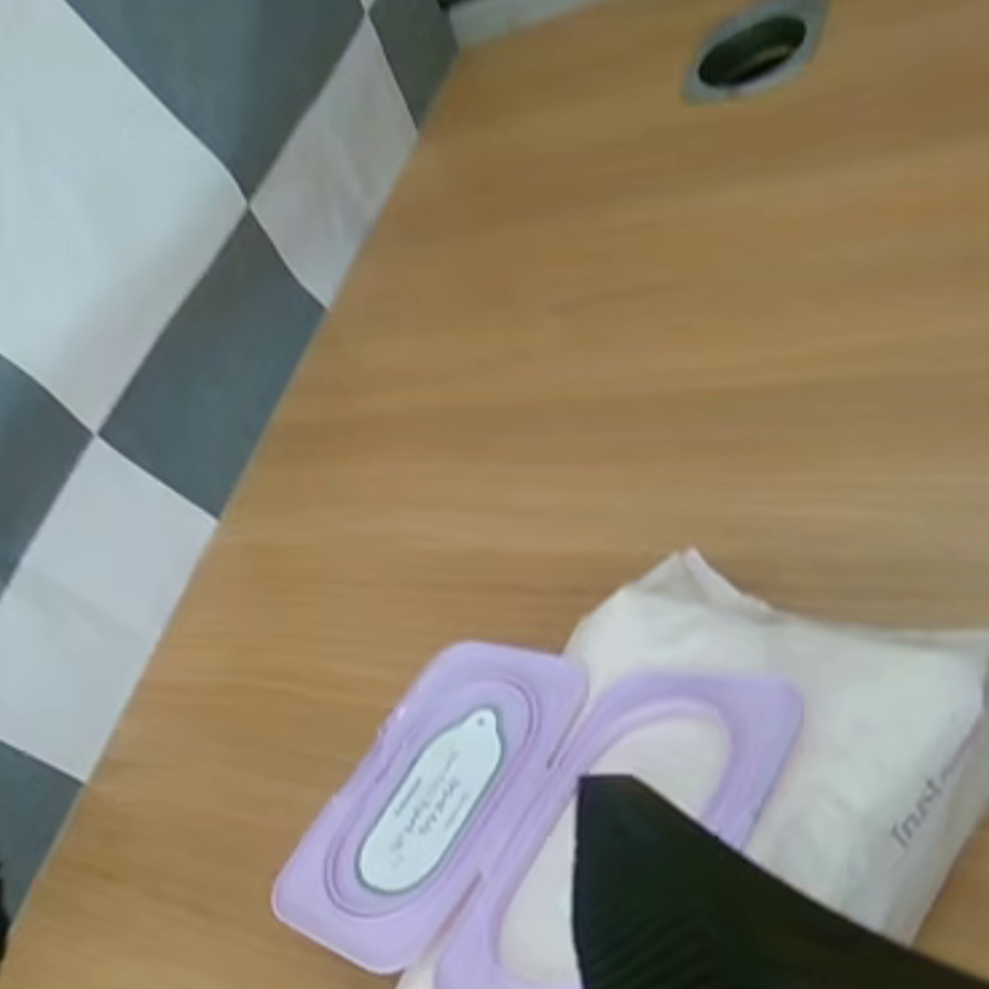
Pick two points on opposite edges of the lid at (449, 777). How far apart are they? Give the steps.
Real span ≈ 11.0 cm
Endpoints: (329, 947), (539, 652)
Span in the image = √((539 - 329)² + (947 - 652)²) = 362 px
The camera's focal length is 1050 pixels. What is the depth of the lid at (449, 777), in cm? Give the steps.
Depth = focal length × real span / span in the image = 1050 × 11.0 / 362 = 31.9 cm
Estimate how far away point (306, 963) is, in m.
0.386
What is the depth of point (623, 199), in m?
0.533
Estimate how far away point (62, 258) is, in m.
0.499
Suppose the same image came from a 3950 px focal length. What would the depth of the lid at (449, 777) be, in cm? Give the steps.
Depth = focal length × real span / span in the image = 3950 × 11.0 / 362 = 120.0 cm
